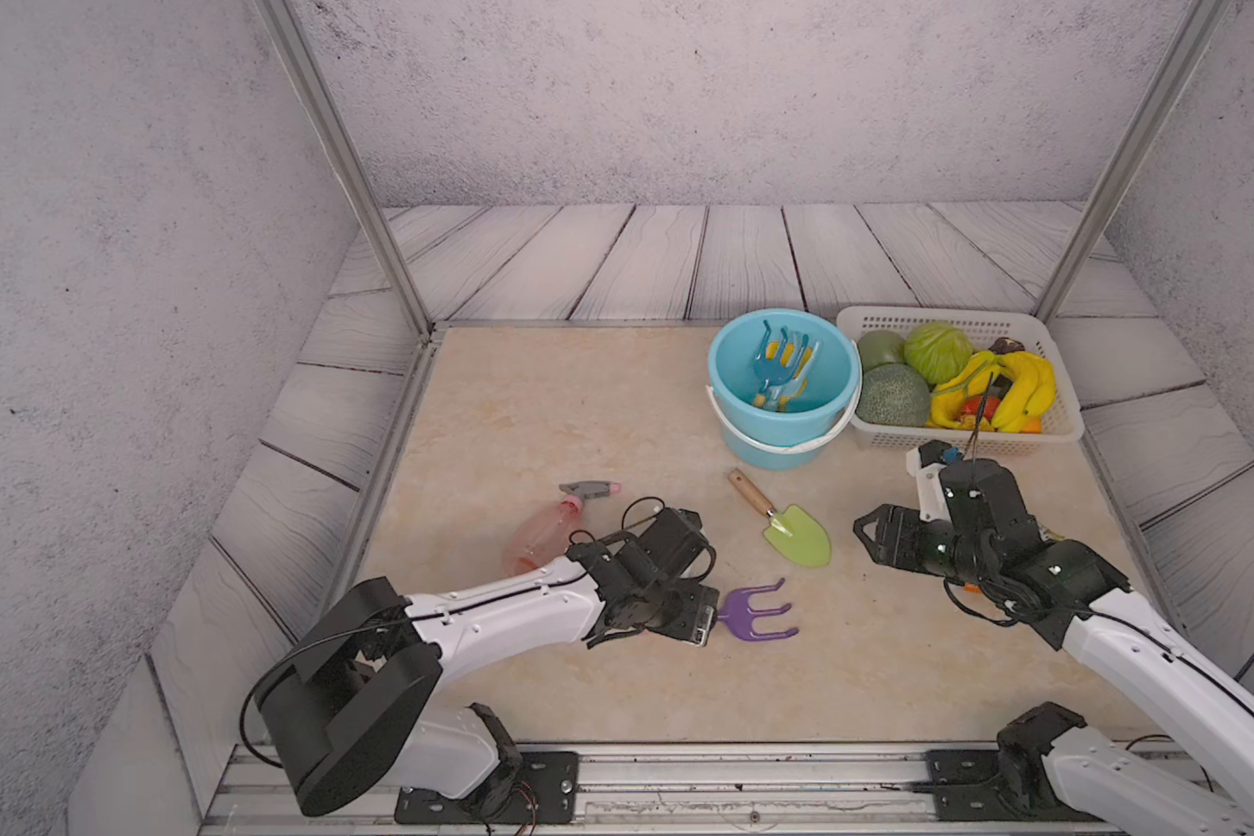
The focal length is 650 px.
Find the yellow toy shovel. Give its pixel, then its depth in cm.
(803, 370), 100.4 cm
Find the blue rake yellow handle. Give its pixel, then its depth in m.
(785, 354), 1.013 m
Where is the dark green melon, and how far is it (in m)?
(890, 395), 0.973 m
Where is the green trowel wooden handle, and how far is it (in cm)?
(794, 537), 94.8 cm
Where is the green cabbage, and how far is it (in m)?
(936, 352), 0.999 m
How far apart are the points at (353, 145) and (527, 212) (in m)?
0.270
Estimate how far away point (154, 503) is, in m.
0.651
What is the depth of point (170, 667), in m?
0.672
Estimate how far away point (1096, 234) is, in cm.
108.9
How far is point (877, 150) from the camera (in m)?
1.007
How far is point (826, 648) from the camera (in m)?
0.854
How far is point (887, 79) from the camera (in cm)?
92.4
